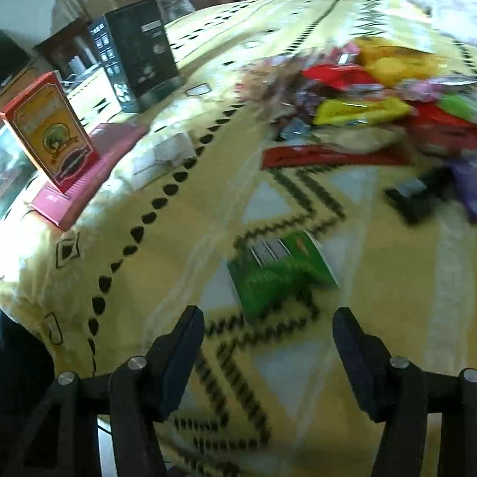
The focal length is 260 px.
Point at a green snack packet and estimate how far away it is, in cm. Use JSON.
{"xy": [281, 270], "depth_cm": 13.3}
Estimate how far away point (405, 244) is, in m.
0.15
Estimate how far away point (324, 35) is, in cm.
38.2
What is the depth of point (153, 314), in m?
0.16
